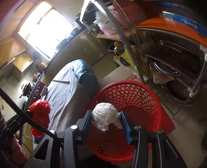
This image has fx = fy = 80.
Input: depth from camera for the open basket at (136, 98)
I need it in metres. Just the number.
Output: 0.264
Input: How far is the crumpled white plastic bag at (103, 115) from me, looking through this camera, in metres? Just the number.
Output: 0.093
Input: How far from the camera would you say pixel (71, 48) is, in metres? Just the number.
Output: 1.266
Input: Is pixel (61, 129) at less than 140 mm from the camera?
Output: no
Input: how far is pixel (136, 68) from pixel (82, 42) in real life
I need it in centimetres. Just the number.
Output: 127.0
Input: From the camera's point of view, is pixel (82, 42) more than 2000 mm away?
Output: no
